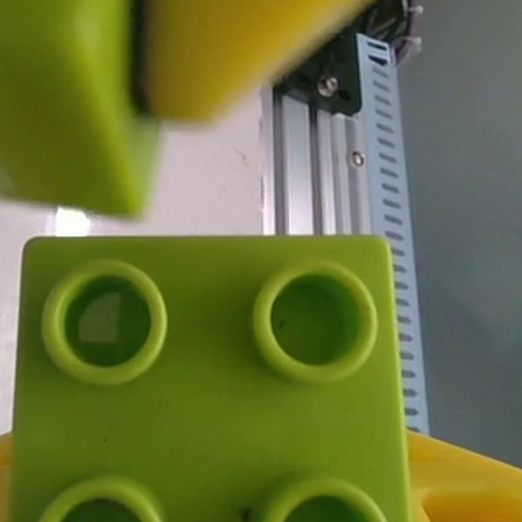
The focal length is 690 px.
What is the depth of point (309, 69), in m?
0.44
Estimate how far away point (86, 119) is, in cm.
3.3
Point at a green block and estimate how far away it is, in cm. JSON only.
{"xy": [211, 463], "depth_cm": 5.3}
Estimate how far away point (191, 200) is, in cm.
36.0
